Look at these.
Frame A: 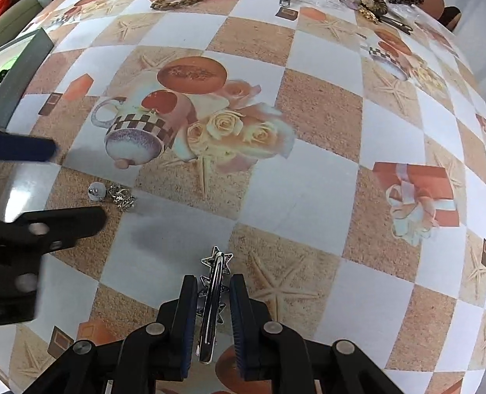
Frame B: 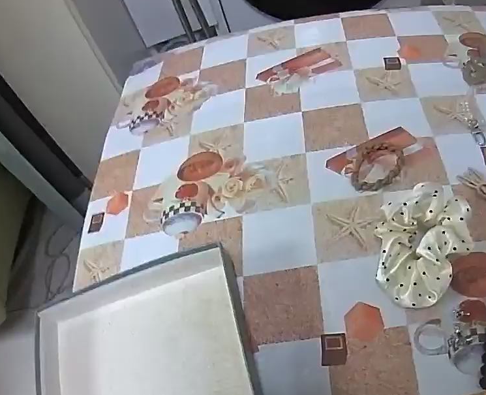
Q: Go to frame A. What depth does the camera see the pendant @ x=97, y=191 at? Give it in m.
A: 0.129 m.
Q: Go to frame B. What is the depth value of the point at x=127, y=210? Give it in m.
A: 0.445 m.
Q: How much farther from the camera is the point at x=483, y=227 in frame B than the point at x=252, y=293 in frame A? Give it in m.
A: 0.185 m.
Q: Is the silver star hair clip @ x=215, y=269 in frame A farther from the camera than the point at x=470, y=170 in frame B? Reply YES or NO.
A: NO.
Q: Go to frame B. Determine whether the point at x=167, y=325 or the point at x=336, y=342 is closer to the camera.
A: The point at x=336, y=342.
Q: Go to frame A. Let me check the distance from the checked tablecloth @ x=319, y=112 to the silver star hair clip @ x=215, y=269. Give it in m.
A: 0.126 m.
